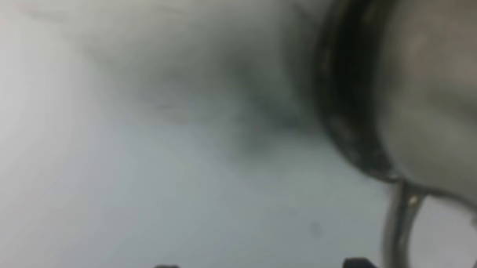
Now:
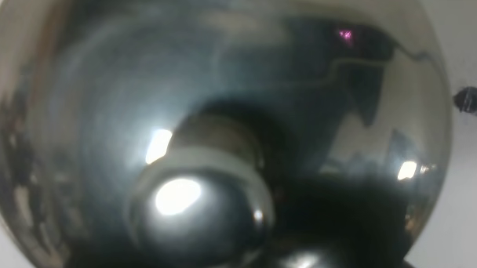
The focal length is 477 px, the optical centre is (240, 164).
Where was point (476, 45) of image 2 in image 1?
out of view
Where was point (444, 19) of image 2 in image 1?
out of view
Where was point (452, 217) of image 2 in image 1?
out of view
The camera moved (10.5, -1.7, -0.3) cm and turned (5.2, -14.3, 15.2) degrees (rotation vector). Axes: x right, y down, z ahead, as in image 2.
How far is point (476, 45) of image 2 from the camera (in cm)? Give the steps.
Match in image 1: out of view, so can't triangulate
Estimated depth ≈ 16.0 cm
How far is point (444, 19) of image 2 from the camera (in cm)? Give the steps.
Match in image 1: out of view, so can't triangulate
Estimated depth ≈ 15.7 cm
